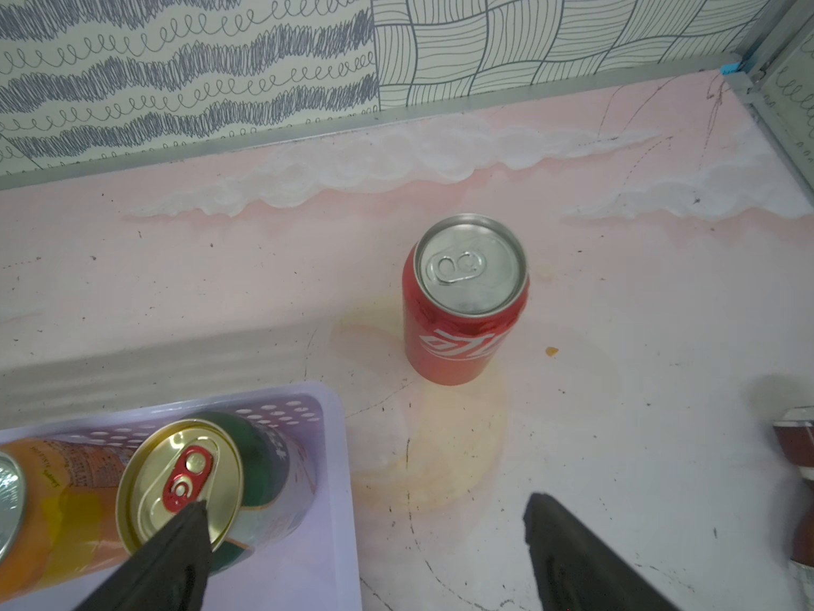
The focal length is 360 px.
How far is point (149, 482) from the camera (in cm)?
15.2
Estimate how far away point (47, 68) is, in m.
0.336
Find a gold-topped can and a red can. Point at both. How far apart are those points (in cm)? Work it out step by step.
Gold-topped can: at (226, 461), depth ≈ 15.1 cm
Red can: at (464, 272), depth ≈ 17.5 cm
Gap in the image plane ≈ 13.2 cm
Depth gap = 17.5 - 15.1 = 2.4 cm
Total distance = √(gap in the image plane² + depth gap²) = √(13.2² + 2.4²) = 13.4 cm
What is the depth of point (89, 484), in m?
0.181
